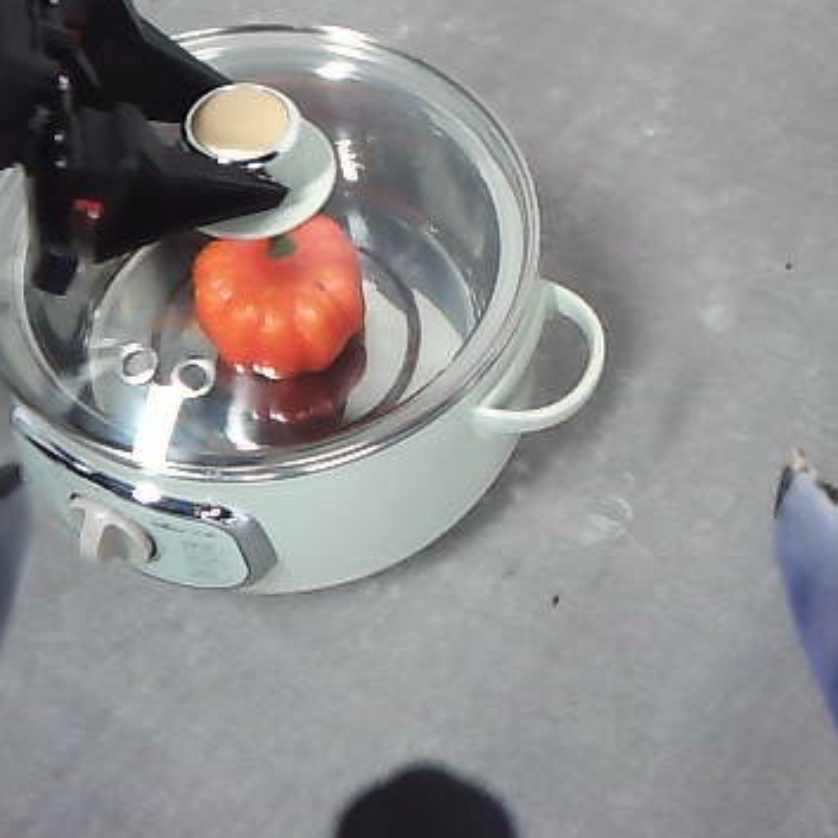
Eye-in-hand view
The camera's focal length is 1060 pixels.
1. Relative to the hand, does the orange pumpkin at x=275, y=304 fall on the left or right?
left
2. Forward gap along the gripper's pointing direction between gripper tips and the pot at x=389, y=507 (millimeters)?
254 mm
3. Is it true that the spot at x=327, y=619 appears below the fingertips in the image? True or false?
true
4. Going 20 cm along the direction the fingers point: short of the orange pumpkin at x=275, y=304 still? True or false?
true
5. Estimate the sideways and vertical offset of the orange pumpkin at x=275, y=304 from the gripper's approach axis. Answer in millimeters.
56 mm to the left, then 102 mm down
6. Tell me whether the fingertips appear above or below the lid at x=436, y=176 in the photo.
below
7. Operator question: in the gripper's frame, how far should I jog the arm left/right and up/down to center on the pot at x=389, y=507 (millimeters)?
6 mm to the left, then 166 mm down
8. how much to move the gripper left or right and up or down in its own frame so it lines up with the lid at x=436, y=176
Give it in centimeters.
1.6 cm to the right, then 6.5 cm down
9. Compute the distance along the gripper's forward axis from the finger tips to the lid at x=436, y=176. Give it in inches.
15.3 in
